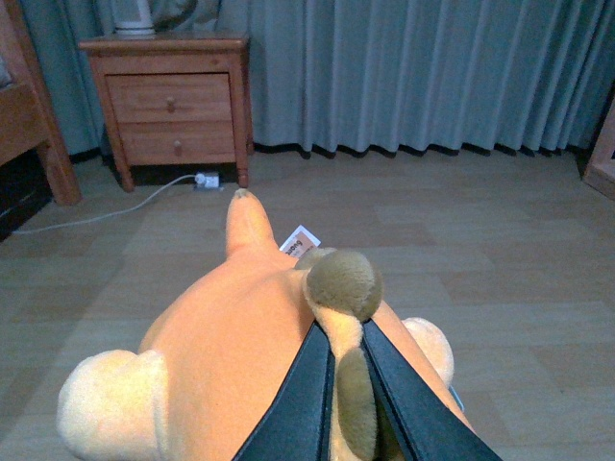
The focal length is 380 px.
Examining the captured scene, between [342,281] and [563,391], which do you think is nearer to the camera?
[342,281]

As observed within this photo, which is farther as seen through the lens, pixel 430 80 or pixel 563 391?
pixel 430 80

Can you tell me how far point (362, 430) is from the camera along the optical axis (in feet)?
0.245

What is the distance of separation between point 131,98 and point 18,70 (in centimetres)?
31.0

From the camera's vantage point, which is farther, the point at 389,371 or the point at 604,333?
the point at 604,333

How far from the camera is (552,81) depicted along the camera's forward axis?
61.12 inches

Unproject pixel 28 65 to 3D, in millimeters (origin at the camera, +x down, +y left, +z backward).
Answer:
(-502, 832, -1128)

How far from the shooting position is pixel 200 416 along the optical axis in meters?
0.122

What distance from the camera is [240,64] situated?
1.226m

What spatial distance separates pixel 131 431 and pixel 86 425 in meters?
0.018

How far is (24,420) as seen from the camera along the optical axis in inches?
25.73

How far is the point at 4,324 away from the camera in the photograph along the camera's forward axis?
850mm

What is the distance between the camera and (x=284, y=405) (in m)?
0.067

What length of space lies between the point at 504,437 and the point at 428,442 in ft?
2.387

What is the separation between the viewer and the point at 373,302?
0.092 metres

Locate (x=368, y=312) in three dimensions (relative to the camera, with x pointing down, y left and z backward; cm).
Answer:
(1.9, -1.5, -9.2)

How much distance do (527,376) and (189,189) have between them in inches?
46.45

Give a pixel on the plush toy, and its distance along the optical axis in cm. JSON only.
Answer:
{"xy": [240, 336], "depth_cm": 12.1}
